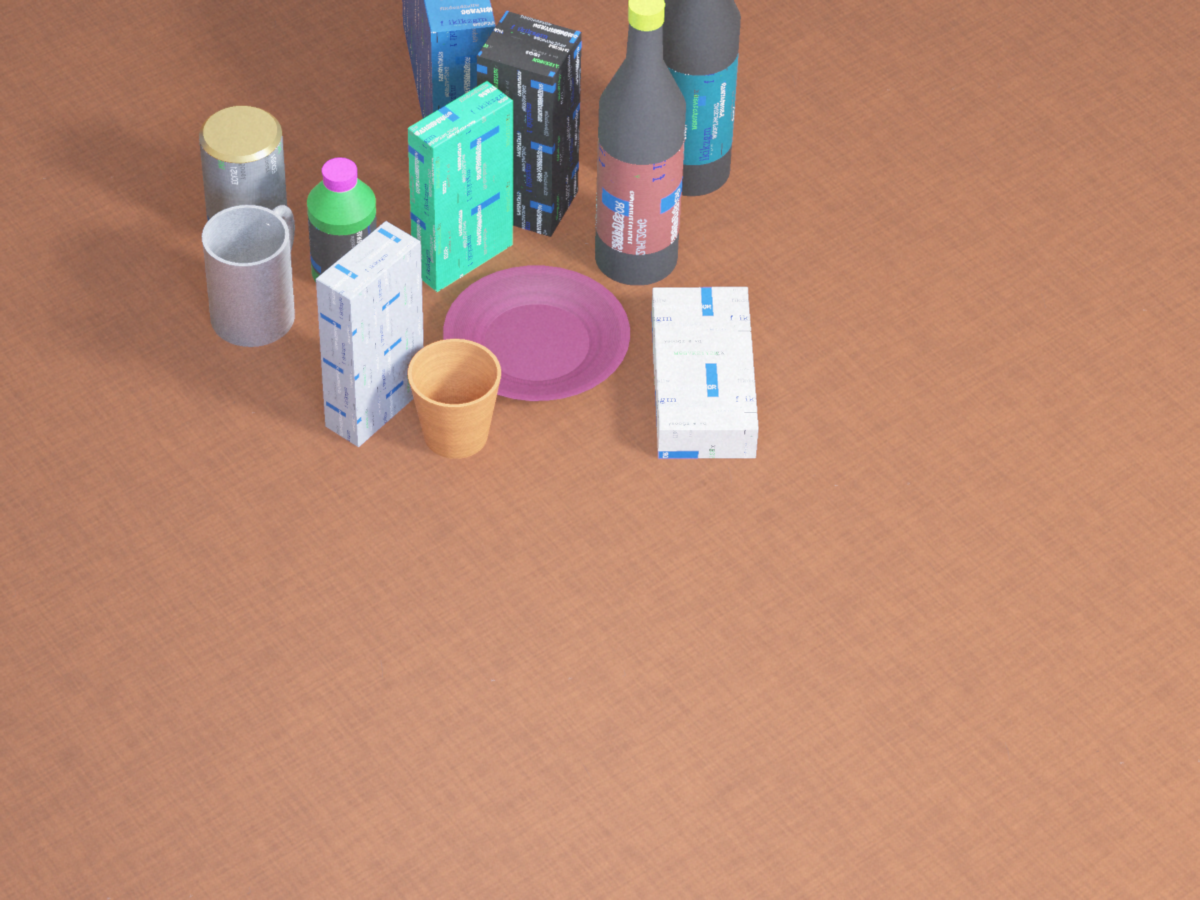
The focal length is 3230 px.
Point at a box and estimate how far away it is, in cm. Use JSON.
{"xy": [370, 332], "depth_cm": 270.8}
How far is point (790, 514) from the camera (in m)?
2.75
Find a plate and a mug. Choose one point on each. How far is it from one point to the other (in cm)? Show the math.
Plate: at (543, 330), depth ≈ 288.3 cm
Mug: at (250, 273), depth ≈ 279.9 cm
Difference across the image ≈ 25.7 cm
Depth difference = 288.3 - 279.9 = 8.4 cm
Total distance = √(difference across the image² + depth difference²) = √(25.7² + 8.4²) = 27.0 cm
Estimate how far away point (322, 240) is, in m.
2.87
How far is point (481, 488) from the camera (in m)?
2.76
